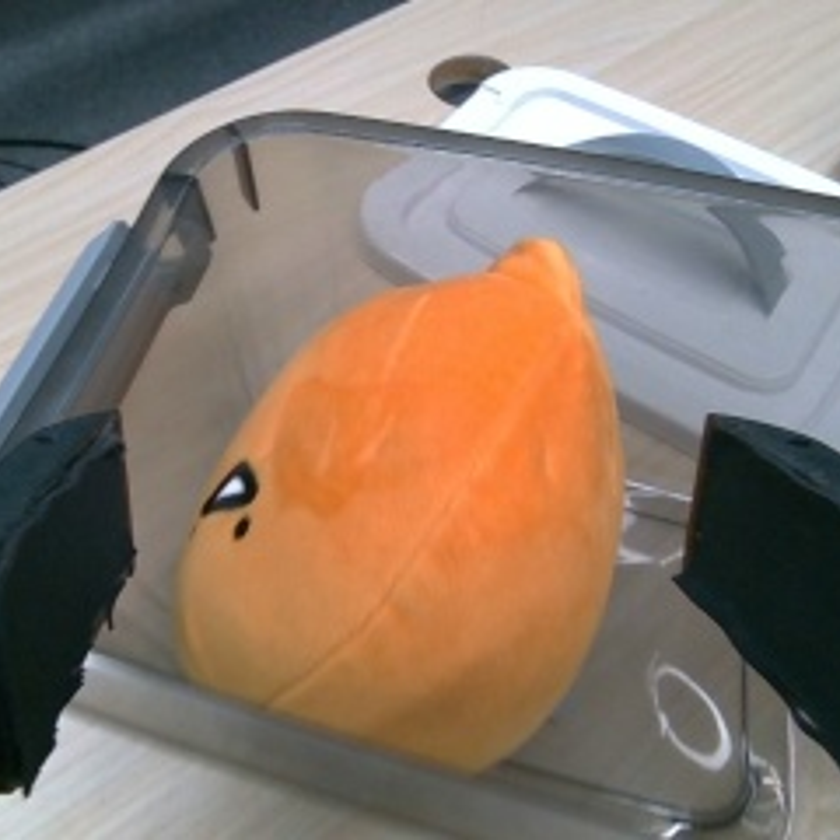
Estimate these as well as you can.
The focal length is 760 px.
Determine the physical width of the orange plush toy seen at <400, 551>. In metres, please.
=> About 0.095 metres.
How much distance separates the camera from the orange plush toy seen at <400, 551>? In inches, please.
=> 6.2 inches, roughly.
